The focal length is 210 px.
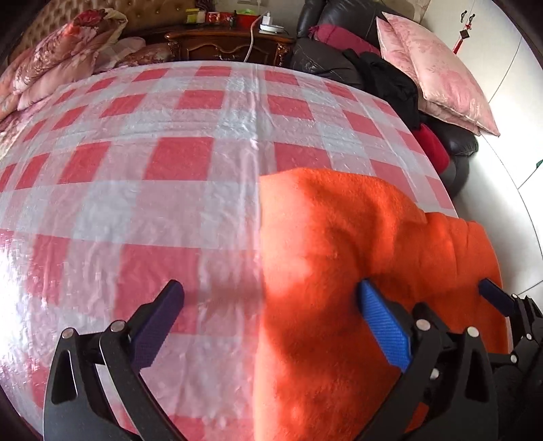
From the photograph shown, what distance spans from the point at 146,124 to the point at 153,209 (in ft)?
0.390

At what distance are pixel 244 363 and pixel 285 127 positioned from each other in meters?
0.221

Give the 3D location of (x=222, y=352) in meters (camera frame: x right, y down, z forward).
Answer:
(-0.028, 0.075, 0.103)

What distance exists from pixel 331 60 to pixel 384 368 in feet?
2.293

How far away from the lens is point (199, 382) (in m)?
0.091

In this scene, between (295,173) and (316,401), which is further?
(295,173)

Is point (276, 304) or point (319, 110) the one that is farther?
point (319, 110)

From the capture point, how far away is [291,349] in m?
0.084

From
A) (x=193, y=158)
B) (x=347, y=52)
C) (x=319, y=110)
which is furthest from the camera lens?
(x=347, y=52)

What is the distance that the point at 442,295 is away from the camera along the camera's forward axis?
11.2 centimetres

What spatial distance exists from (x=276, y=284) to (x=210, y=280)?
0.047 meters

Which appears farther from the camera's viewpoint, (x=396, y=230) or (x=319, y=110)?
(x=319, y=110)

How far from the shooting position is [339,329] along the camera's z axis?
89 mm

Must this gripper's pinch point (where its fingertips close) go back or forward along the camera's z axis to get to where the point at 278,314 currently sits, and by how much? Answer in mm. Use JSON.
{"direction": "back", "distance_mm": 38}

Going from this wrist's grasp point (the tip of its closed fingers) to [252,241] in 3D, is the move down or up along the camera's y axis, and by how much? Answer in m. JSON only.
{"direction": "up", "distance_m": 0.023}

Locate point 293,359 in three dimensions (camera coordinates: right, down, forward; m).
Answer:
(0.010, 0.063, 0.082)

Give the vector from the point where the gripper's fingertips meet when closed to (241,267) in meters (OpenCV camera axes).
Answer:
(-0.018, -0.007, 0.000)

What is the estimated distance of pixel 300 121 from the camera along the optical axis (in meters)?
0.226

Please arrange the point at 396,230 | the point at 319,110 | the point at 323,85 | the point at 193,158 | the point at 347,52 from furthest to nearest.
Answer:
the point at 347,52 → the point at 323,85 → the point at 319,110 → the point at 193,158 → the point at 396,230

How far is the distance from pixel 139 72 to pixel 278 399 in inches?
18.62

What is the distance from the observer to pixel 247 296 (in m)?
0.122

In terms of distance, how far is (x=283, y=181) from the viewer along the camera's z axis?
116 millimetres

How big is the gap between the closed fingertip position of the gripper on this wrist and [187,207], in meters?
0.076

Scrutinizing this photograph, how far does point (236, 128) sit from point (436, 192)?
0.919ft

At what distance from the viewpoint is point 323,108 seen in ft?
0.853

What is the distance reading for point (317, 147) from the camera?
0.678ft

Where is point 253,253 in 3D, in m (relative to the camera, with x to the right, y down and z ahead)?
(-0.011, 0.020, 0.136)
